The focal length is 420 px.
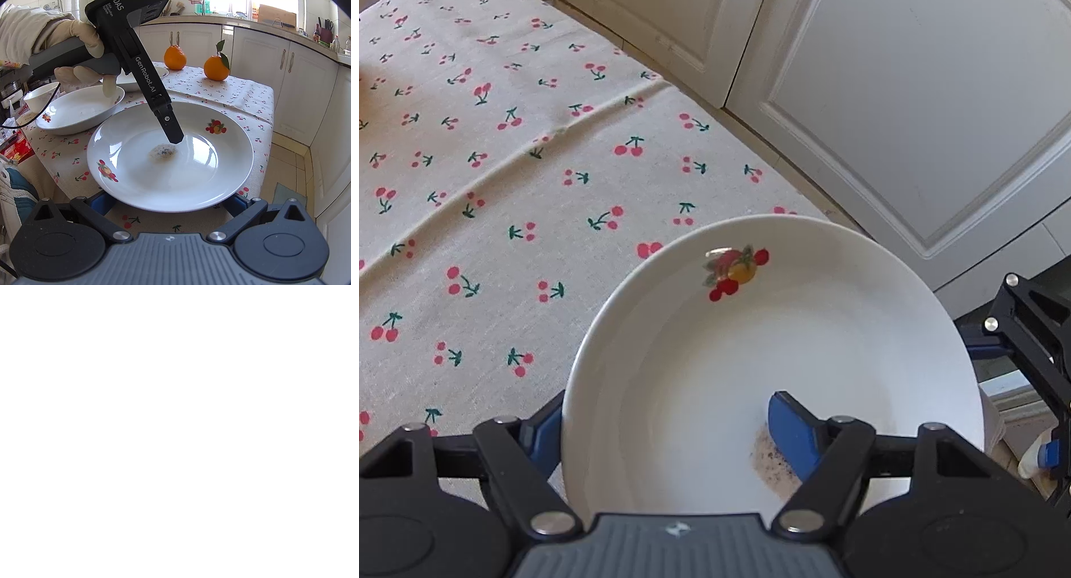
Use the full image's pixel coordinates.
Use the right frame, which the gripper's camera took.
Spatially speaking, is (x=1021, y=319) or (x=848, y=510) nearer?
(x=848, y=510)

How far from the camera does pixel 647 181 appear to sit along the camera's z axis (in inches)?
8.20

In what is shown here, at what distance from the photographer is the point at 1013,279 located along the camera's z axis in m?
0.18

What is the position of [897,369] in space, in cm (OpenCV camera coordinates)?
(8.5, 3.7, 18.1)

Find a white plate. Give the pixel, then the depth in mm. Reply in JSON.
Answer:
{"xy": [739, 359], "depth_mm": 169}

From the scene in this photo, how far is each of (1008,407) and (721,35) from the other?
803 mm

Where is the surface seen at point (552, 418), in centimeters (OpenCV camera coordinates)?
(-4.7, 3.8, 11.3)

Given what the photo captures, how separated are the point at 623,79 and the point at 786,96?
587mm

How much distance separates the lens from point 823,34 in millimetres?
593

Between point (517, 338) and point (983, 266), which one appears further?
point (983, 266)

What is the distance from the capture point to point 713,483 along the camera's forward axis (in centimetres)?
14.7

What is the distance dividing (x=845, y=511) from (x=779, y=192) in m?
0.19

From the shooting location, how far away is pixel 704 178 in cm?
21.7

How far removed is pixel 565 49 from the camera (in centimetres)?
24.1

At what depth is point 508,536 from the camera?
5.2 centimetres

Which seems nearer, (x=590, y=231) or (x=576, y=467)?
(x=576, y=467)

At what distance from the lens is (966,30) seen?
0.43 meters

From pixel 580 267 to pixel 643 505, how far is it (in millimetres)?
105
